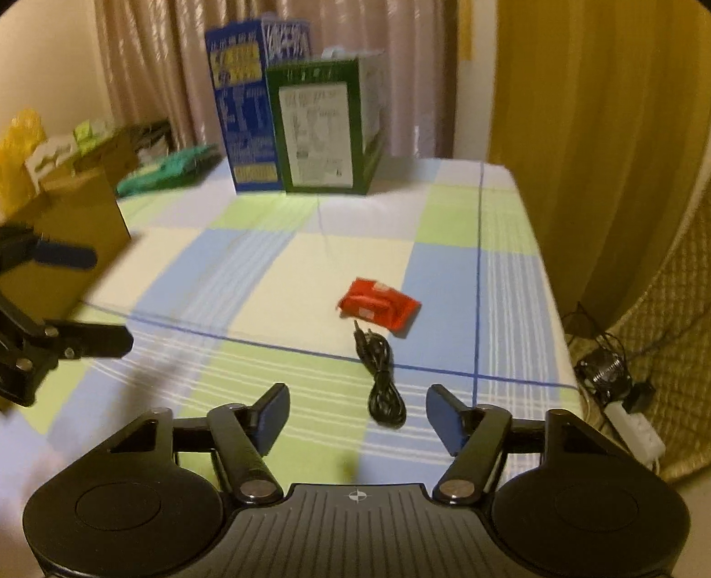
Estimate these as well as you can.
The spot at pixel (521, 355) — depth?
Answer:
I'd say 25.6 centimetres.
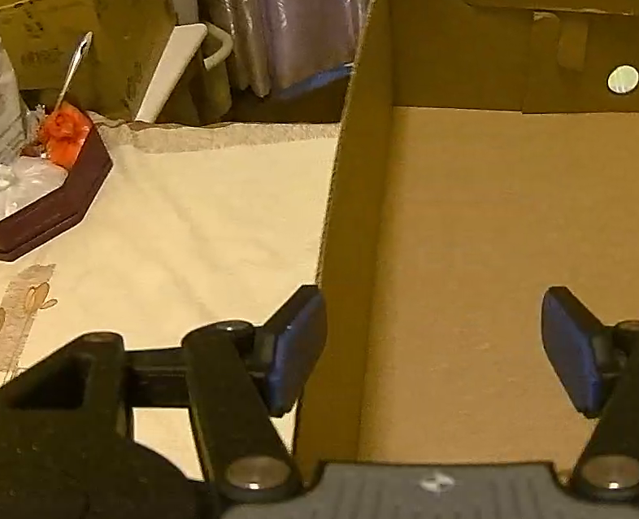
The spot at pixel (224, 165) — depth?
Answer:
I'd say 85.1 centimetres.
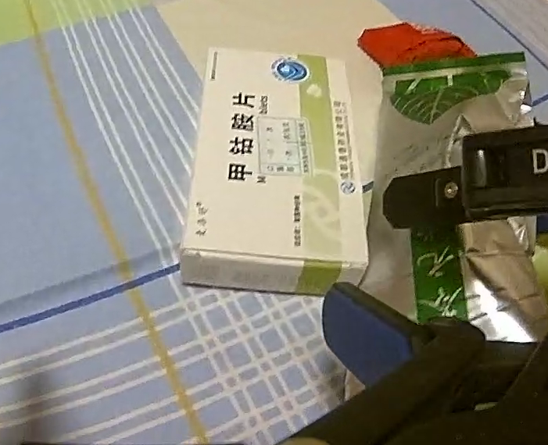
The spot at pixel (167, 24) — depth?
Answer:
I'd say 32.6 centimetres.
